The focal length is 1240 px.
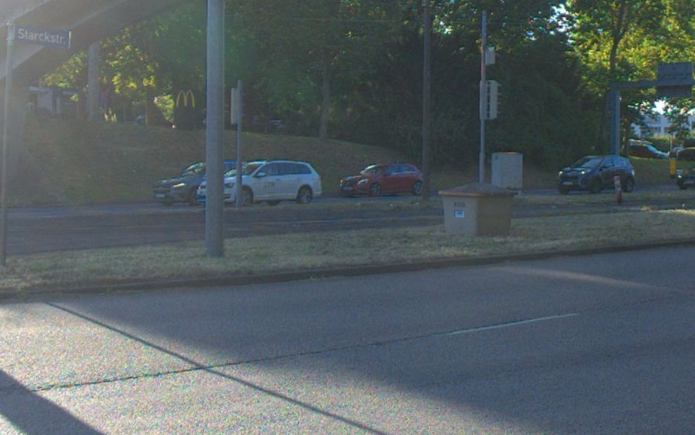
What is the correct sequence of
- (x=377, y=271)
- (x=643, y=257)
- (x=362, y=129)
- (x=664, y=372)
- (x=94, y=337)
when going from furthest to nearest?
(x=362, y=129), (x=643, y=257), (x=377, y=271), (x=94, y=337), (x=664, y=372)

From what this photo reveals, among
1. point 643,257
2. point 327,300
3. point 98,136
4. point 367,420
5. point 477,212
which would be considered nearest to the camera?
point 367,420

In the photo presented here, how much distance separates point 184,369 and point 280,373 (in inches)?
30.8

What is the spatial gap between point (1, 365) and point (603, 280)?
8798mm

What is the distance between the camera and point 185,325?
11311 mm

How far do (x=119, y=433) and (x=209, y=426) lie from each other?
55 centimetres

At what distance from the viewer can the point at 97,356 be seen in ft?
31.8

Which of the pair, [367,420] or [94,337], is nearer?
[367,420]

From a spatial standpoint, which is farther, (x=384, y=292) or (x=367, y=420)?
(x=384, y=292)

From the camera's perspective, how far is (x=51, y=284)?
1349 cm

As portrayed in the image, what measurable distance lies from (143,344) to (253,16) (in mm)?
53684

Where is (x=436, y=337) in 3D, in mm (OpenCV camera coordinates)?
(791, 1011, 11033)

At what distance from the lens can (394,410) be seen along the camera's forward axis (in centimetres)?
780

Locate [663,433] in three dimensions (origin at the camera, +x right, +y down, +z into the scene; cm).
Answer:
(184, 119, 721)

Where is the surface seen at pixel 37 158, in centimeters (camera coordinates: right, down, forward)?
(-1360, -249, 5531)

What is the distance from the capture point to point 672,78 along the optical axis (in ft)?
246

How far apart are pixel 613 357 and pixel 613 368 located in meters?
0.58

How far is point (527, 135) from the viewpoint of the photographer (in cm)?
7231

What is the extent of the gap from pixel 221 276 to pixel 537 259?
18.9 ft

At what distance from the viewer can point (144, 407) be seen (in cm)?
782

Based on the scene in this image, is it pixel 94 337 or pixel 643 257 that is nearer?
pixel 94 337

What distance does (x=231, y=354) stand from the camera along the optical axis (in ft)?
32.6

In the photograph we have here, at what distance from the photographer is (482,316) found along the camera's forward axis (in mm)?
12344
